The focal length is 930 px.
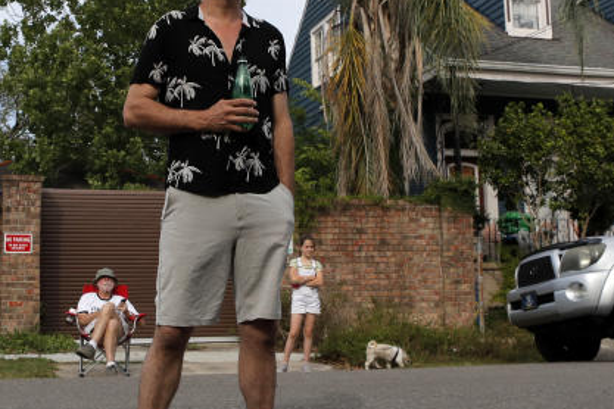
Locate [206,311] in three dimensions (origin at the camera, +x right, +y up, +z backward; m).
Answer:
(-0.35, -0.37, -3.21)

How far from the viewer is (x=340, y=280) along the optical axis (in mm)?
13552

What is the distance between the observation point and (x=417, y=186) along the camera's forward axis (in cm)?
1670

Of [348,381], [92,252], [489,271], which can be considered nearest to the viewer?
[348,381]

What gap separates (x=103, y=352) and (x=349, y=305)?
16.1ft

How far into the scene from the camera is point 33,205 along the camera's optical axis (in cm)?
1247

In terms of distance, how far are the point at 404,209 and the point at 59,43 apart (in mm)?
12620

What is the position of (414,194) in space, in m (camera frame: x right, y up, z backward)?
(1.80, 0.17, -15.71)

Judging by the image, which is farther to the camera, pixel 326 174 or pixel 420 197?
pixel 326 174

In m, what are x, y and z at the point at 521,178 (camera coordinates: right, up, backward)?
(3.63, 0.45, -15.89)

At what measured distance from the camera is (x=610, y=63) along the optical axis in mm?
18469

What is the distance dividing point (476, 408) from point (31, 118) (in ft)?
66.0

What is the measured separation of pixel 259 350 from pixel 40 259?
33.1 feet

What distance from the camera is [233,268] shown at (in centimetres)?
322

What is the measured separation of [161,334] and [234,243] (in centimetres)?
40

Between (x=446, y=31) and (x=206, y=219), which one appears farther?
(x=446, y=31)

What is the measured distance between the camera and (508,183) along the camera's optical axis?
16.0 meters

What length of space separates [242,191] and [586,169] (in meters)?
12.8

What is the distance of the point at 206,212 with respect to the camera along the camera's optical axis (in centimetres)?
312

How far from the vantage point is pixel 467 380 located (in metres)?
7.03

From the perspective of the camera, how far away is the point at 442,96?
57.0 ft

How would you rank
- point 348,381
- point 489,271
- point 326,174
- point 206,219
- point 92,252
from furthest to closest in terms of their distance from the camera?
point 326,174
point 489,271
point 92,252
point 348,381
point 206,219

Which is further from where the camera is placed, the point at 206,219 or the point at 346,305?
the point at 346,305
